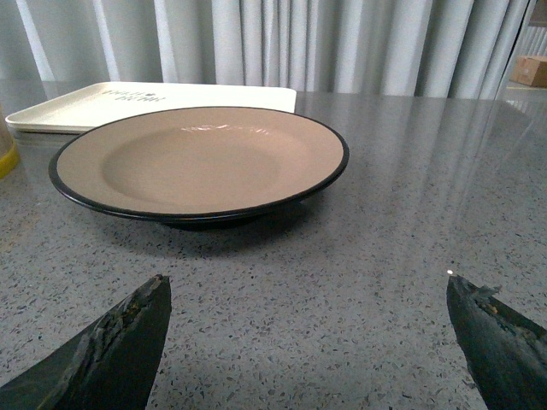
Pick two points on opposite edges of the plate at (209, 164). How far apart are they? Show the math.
Actual span ≈ 20.1 cm
Edges: (49, 173), (348, 158)
Span in pixels = √((348 − 49)² + (173 − 158)²) = 299 px
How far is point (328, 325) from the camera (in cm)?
17.7
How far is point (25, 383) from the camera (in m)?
0.060
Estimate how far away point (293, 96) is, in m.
0.580
